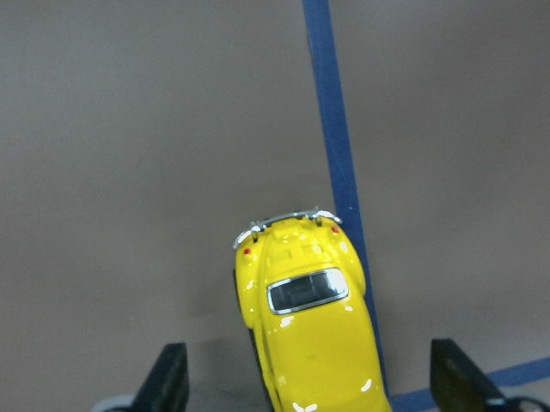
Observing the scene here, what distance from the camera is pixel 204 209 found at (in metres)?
0.156

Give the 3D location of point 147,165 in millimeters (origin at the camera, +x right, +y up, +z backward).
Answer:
(-51, 15, -152)

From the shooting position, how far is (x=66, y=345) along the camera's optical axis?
6.14 inches

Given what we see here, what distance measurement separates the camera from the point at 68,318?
155mm

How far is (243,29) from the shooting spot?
15.1cm

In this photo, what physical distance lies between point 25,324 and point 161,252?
0.194 ft

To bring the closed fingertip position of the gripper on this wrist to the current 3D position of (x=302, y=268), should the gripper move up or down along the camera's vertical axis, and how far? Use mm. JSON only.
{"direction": "up", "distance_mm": 38}

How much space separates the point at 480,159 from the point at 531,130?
2.6 cm

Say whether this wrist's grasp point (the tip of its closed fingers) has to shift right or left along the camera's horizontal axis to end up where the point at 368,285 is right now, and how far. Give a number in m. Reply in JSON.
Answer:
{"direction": "right", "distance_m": 0.026}

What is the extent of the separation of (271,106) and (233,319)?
8.7 centimetres

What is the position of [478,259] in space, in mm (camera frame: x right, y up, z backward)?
(86, -25, -172)

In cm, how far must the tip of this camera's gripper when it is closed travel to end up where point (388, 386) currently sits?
4.4

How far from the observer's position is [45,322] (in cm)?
15.4

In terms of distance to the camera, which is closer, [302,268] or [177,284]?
[302,268]

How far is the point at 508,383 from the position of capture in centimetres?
18.0

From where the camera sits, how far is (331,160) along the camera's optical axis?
16.0 centimetres

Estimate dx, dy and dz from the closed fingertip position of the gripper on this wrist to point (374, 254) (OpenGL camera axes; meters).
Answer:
(0.029, 0.039, -0.007)

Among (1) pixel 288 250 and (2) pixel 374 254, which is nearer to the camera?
(1) pixel 288 250

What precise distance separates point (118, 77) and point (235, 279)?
0.286 feet

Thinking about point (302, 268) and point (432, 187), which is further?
point (432, 187)

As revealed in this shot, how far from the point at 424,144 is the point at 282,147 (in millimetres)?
59

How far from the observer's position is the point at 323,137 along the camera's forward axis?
0.159 m

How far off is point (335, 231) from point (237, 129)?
5.5 cm

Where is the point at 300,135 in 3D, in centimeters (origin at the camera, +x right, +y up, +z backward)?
(0.8, 2.7, -15.8)

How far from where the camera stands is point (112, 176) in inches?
5.96
